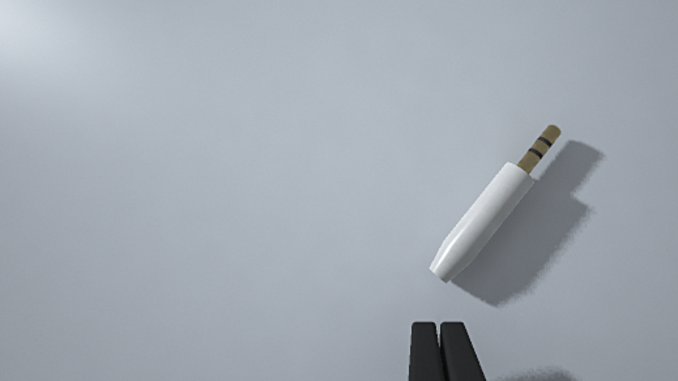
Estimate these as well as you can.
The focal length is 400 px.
Looking at the image, is the plug seen at [490, 210] situated on the gripper's left or right? Tell me briefly. -> Right, judging by the image.
I need to center on point [318, 102]. Shift left or right? Answer in a sentence. -> I'm going with left.
In the wrist camera image, what side-to-side and up-down translation aligns the tool tip with point [403, 114]? Tell me briefly. -> 0.01m left and 0.05m up, then it's aligned.
If the gripper moves 0.02m in the direction it points, is it still short of point [403, 114], or not? (yes/no) -> yes
